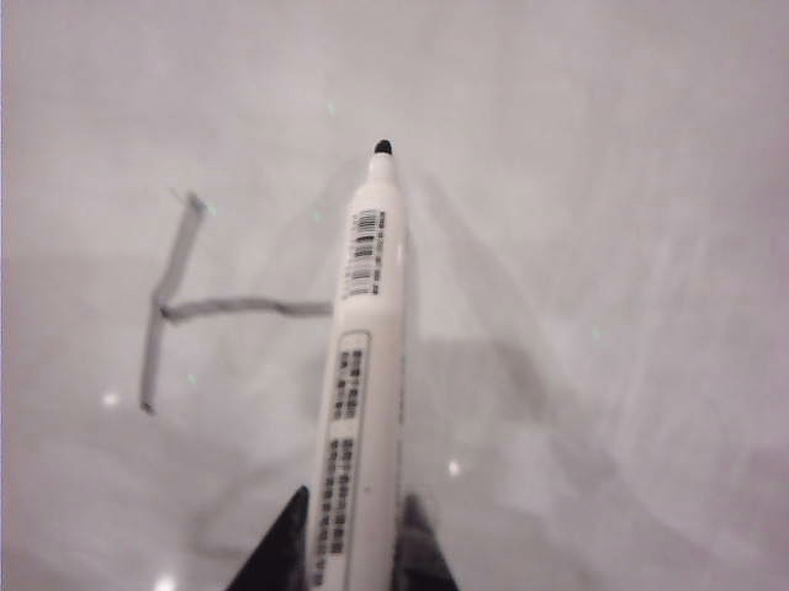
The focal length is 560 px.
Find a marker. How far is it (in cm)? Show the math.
Location: (359, 371)
Edges: (326, 363), (403, 370)
Apparent size = √((403 - 326)² + (370 - 363)²) = 77 px
True size ≈ 1.5 cm
Depth = focal length × true size / apparent size = 560 × 1.5 / 77 = 10.9 cm
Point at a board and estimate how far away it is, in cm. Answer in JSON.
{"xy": [617, 246], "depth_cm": 15.7}
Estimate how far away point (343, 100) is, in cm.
16.2
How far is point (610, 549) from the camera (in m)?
0.19
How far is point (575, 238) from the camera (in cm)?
15.9
